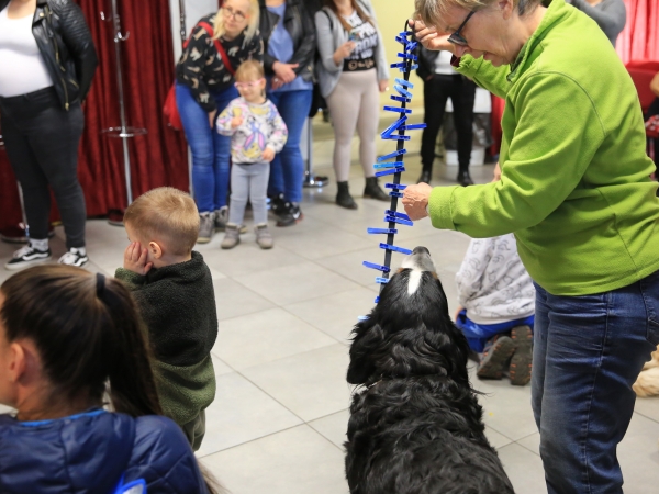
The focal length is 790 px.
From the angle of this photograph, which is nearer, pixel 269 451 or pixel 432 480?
pixel 432 480

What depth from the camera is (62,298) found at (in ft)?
3.99

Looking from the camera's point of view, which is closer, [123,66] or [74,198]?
[74,198]

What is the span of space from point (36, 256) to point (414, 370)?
329cm

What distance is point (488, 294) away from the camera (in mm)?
3190

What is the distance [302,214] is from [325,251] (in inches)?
32.7

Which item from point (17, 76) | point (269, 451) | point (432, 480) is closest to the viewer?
point (432, 480)

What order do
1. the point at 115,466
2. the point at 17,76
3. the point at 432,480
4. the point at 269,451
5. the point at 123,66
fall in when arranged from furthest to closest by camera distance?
the point at 123,66, the point at 17,76, the point at 269,451, the point at 432,480, the point at 115,466

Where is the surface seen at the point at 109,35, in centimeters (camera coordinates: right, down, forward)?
(-141, -135, 504)

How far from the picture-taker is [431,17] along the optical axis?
5.51 ft

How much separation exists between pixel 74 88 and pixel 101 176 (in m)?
1.28

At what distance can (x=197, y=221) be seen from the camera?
2.01 meters

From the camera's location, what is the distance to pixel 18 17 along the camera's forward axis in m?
3.94

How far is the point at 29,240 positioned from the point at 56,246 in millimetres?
303

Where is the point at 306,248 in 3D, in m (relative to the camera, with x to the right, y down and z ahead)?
(-0.14, 0.01, 4.83)

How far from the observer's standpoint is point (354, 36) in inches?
206

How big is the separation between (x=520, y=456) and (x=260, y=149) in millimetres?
2593

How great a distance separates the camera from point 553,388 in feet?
5.88

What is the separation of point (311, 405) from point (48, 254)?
2300 millimetres

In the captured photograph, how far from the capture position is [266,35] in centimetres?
498

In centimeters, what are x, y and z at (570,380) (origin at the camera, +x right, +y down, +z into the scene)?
(54, 30, 175)

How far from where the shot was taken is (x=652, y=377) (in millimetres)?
3054

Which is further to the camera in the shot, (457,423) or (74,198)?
(74,198)
